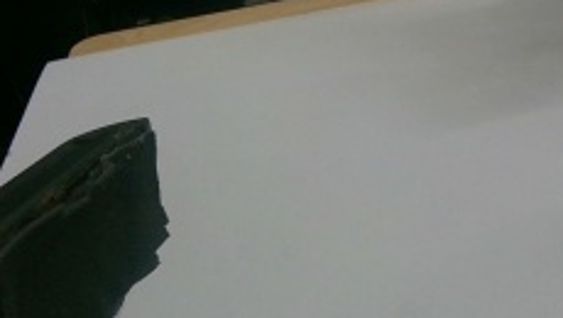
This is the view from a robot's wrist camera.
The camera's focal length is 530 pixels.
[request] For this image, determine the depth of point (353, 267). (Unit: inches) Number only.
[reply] 8.4
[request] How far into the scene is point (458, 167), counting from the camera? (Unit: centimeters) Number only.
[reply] 25.0
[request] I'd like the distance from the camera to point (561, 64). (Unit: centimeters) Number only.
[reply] 31.0
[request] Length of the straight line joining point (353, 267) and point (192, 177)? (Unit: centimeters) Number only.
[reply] 10.5
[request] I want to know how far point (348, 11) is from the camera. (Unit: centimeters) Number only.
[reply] 43.5
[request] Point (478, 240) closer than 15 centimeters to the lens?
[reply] no
